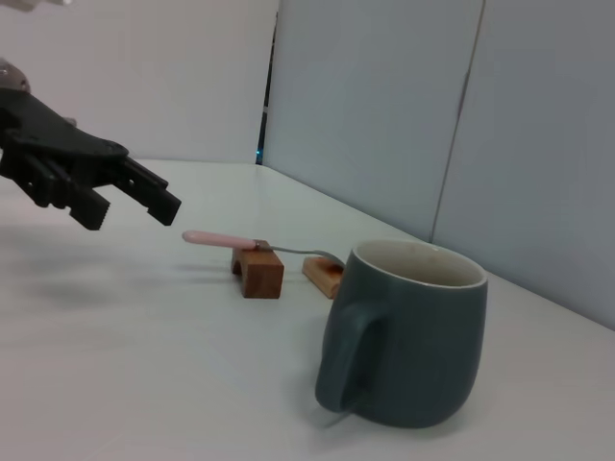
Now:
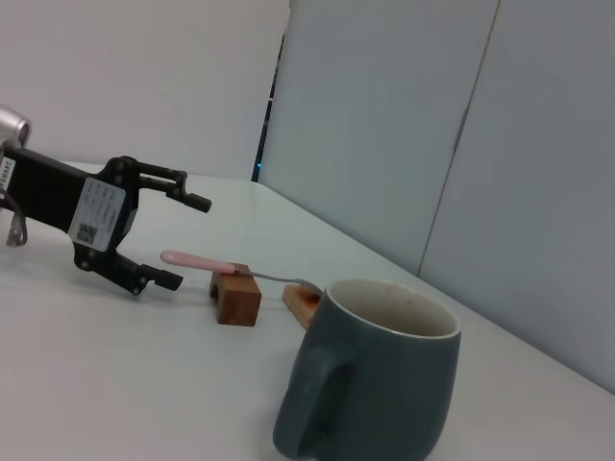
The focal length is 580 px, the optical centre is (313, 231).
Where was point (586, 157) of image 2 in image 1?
[591, 109]
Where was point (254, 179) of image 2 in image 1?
[258, 162]
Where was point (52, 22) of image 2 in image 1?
[47, 19]
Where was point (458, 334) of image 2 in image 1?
[486, 283]
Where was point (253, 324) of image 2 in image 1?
[277, 296]
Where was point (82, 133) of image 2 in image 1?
[85, 128]
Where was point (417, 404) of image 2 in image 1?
[451, 352]
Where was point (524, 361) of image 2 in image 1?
[543, 314]
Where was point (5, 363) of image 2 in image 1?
[46, 346]
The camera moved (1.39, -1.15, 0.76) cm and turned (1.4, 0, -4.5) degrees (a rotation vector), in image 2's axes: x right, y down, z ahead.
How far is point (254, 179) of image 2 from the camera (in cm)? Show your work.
In image 1: (258, 162)
Lens distortion: small
Corrected for the turn = (258, 162) rotated by (-1.4, 0, 4.5) degrees = (263, 172)
Shift in x = 263 − 254 = 9 px, too small to triangulate
Estimated depth ≈ 99.0 cm
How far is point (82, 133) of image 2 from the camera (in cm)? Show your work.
In image 1: (85, 128)
Lens distortion: small
Corrected for the turn = (85, 128) rotated by (-1.4, 0, 4.5) degrees = (94, 125)
Shift in x = 94 − 82 = 12 px
Pixels from centre = 94 − 313 = -219 px
Depth = (focal length × move right − pixels from centre × move ahead) / shift = (580 × 1.39 − (-219) × 0.76) / 12 = (806.2 − (-166.44)) / 12 = 972.64 / 12 = 81.1 cm
